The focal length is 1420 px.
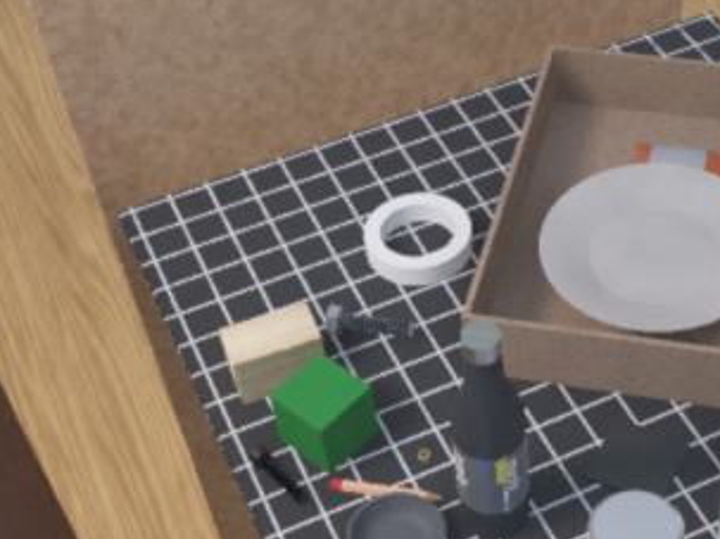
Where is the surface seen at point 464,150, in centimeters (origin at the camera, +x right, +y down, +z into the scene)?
(11.3, -12.8, 153.9)

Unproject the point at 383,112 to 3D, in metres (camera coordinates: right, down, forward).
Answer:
(0.029, -0.183, 1.687)

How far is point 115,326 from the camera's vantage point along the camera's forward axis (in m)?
2.604

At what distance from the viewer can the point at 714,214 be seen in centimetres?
138.7

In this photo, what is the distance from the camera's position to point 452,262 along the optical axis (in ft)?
4.596

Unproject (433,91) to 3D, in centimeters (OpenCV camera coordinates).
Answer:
(8.8, -21.0, 169.4)

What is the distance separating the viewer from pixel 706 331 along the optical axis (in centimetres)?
131.8

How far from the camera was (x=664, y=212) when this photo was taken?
1.404 m

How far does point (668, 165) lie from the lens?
1.426 metres

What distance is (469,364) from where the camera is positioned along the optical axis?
105.5cm

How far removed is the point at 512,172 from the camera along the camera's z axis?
1.396 meters

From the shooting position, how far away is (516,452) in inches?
43.85
